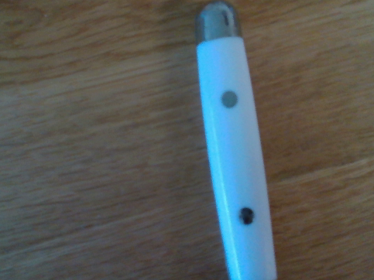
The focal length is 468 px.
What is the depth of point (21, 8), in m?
0.162
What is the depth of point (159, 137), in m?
0.153
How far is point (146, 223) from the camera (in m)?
0.149
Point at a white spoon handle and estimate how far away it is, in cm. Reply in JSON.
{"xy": [235, 177], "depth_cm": 13.7}
